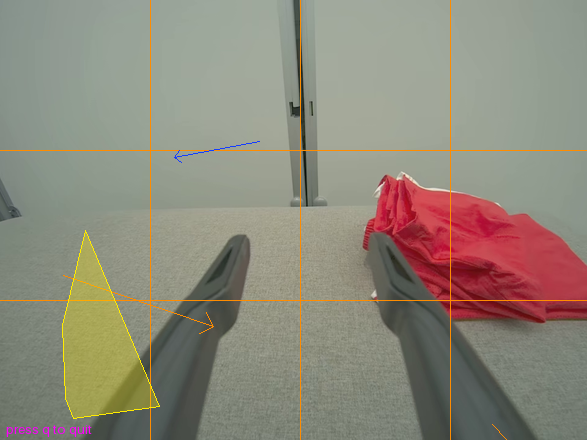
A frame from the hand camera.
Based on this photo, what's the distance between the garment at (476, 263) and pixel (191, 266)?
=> 300 millimetres
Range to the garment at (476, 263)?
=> 248 millimetres
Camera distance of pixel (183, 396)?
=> 61 millimetres
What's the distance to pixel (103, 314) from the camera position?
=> 306 millimetres
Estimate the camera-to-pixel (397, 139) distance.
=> 784 millimetres
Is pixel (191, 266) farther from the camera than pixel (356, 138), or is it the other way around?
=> pixel (356, 138)
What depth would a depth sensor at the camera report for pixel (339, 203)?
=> 885 millimetres
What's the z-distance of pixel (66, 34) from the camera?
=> 758 millimetres
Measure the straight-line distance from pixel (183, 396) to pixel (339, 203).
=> 843 millimetres
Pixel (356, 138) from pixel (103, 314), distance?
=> 683 millimetres
